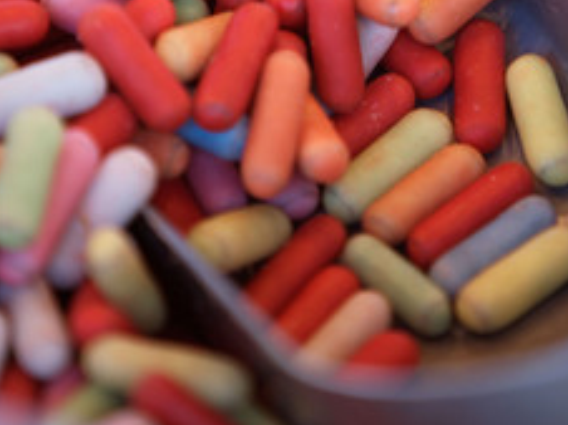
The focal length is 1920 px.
The camera's distance to the green candy at (23,179) comes out to 22 cm.
The distance separating the point at (23,355) and the candy with rounded ends at (167,363) is roughly 2 cm.
The z-distance from the camera to the candy with rounded ends at (167,363) is 21 cm.
From the lens, the point at (23,355) is about 22 cm away.
A straight line from the point at (398,129) to the green candy at (23,179) would be 5 cm long.
